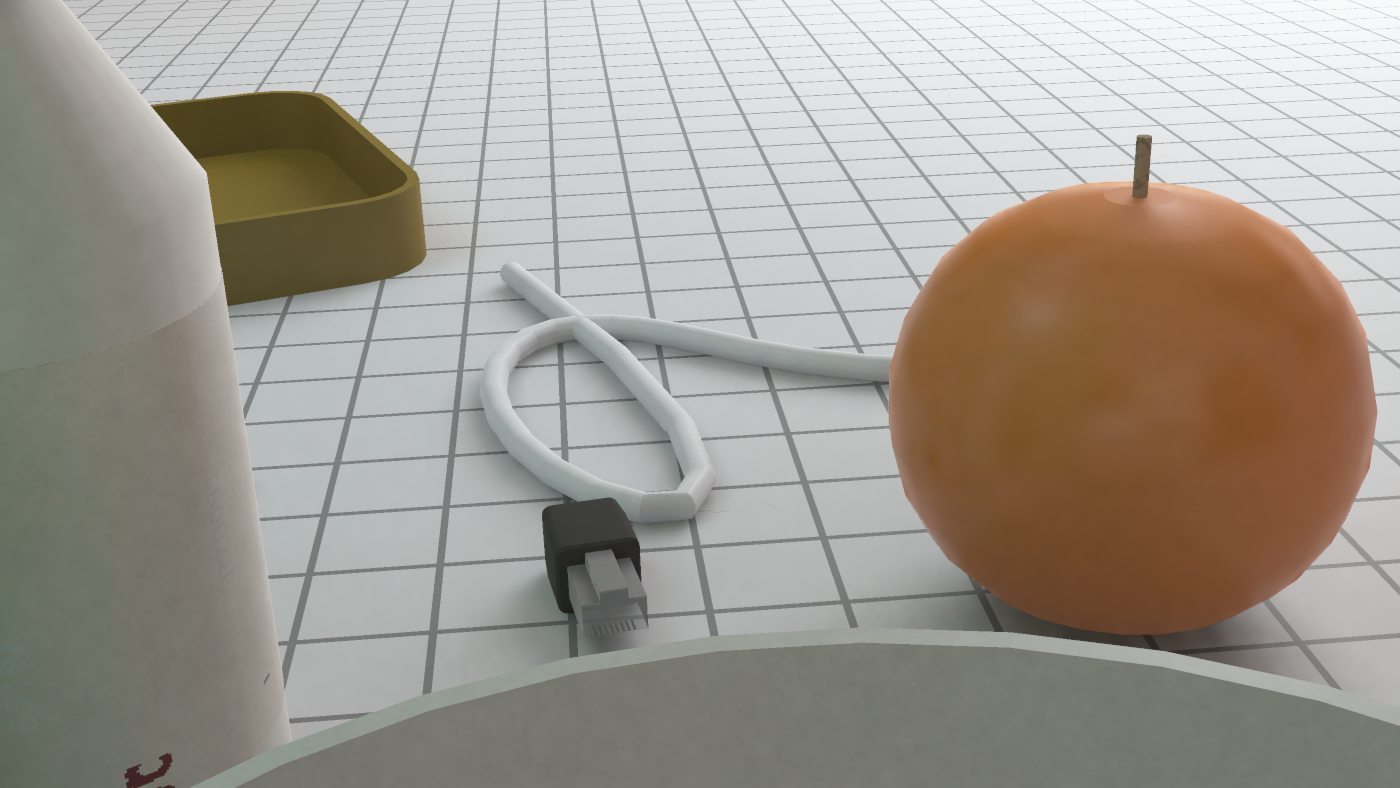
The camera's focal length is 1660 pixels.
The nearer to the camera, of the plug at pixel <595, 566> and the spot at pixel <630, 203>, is the plug at pixel <595, 566>.
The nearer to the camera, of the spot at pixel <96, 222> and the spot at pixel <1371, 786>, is the spot at pixel <1371, 786>.
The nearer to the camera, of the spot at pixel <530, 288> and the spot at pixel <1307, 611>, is the spot at pixel <1307, 611>.
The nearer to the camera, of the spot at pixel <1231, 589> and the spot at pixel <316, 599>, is the spot at pixel <1231, 589>.
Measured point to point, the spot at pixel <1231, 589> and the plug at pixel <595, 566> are 108 millimeters apart.
